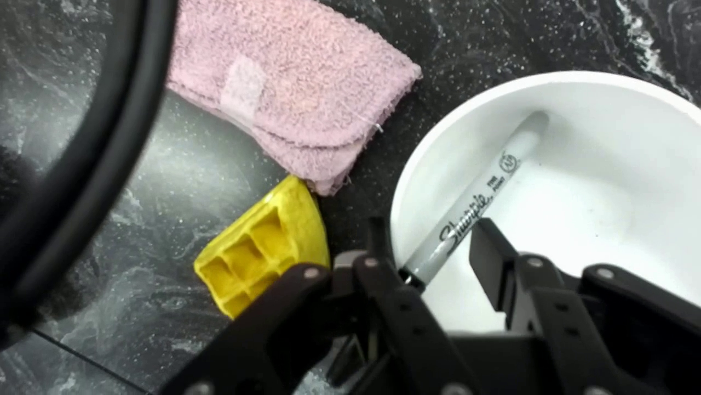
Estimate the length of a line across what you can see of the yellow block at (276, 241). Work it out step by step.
Actual size ≈ 7.5 cm
Opposite edges: (207, 287), (320, 214)
Apparent size = √((320 - 207)² + (287 - 214)²) = 135 px
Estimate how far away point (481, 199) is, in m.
0.159
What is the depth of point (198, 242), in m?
0.258
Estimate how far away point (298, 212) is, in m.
0.198
